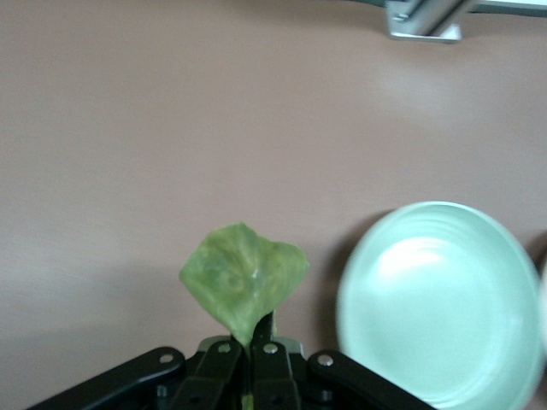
The lettuce at pixel x=244, y=277 has a width of 44 mm.
The lettuce at pixel x=244, y=277 sits 138 mm from the camera.
The estimated depth of the mint plate at pixel x=440, y=302 from the camera is 302 mm.
